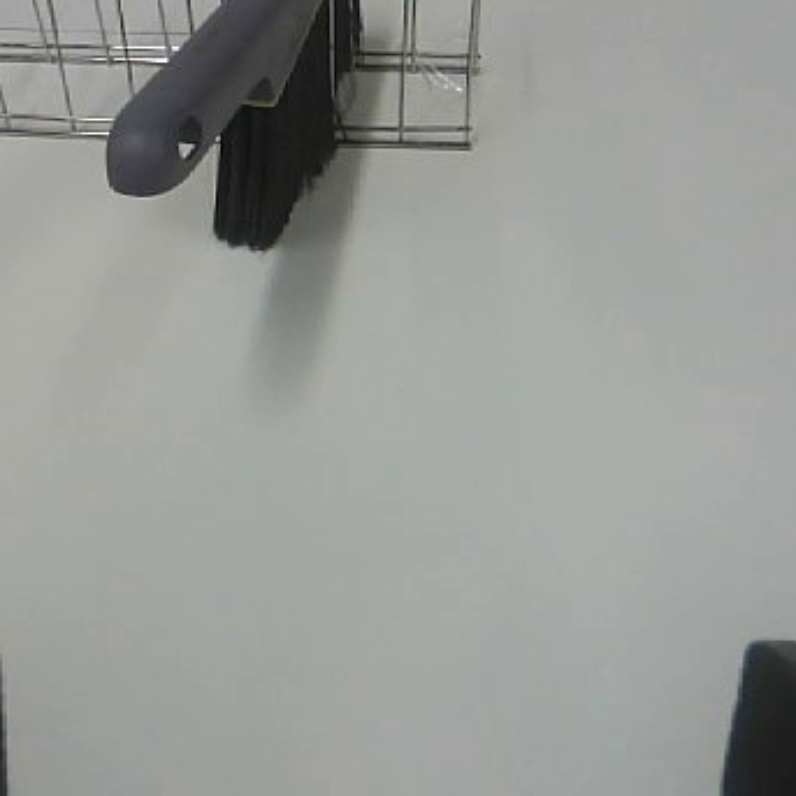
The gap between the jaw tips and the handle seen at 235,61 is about 396 mm.
